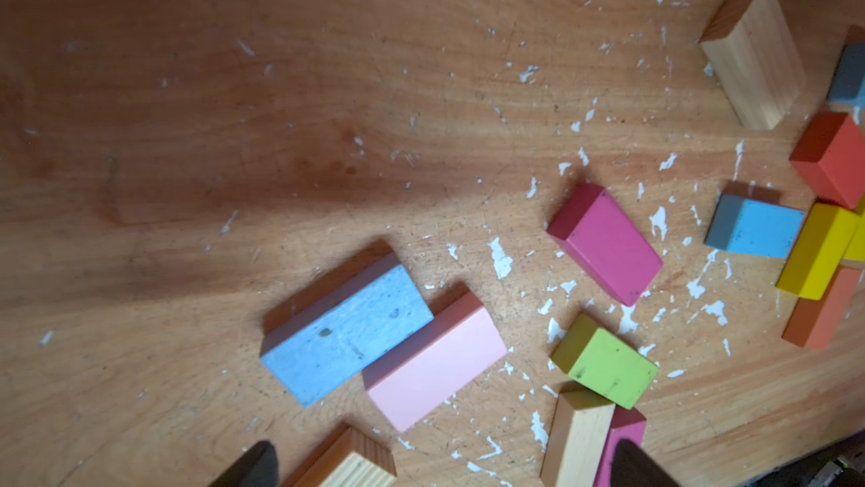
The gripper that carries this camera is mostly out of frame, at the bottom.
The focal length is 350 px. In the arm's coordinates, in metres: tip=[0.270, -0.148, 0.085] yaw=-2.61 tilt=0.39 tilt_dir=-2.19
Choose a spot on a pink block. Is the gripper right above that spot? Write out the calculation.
Pink block: at (449, 352)
Where the gripper would land: (394, 349)
Offset right in the picture ≈ 0.023 m
Offset up in the picture ≈ -0.006 m
Picture right, in the arm's axes = (cos(yaw), sin(yaw)) = (cos(-2.61), sin(-2.61)) = (-0.862, -0.507)
Picture up, in the arm's axes = (-sin(yaw), cos(yaw)) = (0.507, -0.862)
Move = offset right × picture right + offset up × picture up = 0.023 × (-0.862, -0.507) + (-0.006) × (0.507, -0.862) = (-0.023, -0.006) m
Goal = tip + move = (0.270, -0.148) + (-0.023, -0.006) = (0.247, -0.154) m
Length of the move = √((-0.023)² + (-0.006)²) = 0.024 m
Lined up (within 0.02 m)? 0.024 ≥ 0.02, so no
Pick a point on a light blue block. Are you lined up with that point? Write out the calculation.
Light blue block: at (344, 332)
Where the gripper would land: (394, 349)
Offset right in the picture ≈ -0.019 m
Offset up in the picture ≈ 0.011 m
Picture right, in the arm's axes = (cos(yaw), sin(yaw)) = (cos(-2.61), sin(-2.61)) = (-0.862, -0.507)
Picture up, in the arm's axes = (-sin(yaw), cos(yaw)) = (0.507, -0.862)
Move = offset right × picture right + offset up × picture up = -0.019 × (-0.862, -0.507) + 0.011 × (0.507, -0.862) = (0.022, 0.000) m
Goal = tip + move = (0.270, -0.148) + (0.022, 0.000) = (0.292, -0.148) m
Length of the move = √(0.022² + 0.000²) = 0.022 m
Lined up (within 0.02 m)? 0.022 ≥ 0.02, so no
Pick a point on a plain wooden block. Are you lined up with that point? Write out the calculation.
Plain wooden block: at (748, 45)
Where the gripper would land: (394, 349)
Offset right in the picture ≈ 0.166 m
Offset up in the picture ≈ 0.113 m
Picture right, in the arm's axes = (cos(yaw), sin(yaw)) = (cos(-2.61), sin(-2.61)) = (-0.862, -0.507)
Picture up, in the arm's axes = (-sin(yaw), cos(yaw)) = (0.507, -0.862)
Move = offset right × picture right + offset up × picture up = 0.166 × (-0.862, -0.507) + 0.113 × (0.507, -0.862) = (-0.086, -0.182) m
Goal = tip + move = (0.270, -0.148) + (-0.086, -0.182) = (0.184, -0.330) m
Length of the move = √((-0.086)² + (-0.182)²) = 0.201 m
Lined up (within 0.02 m)? 0.201 ≥ 0.02, so no
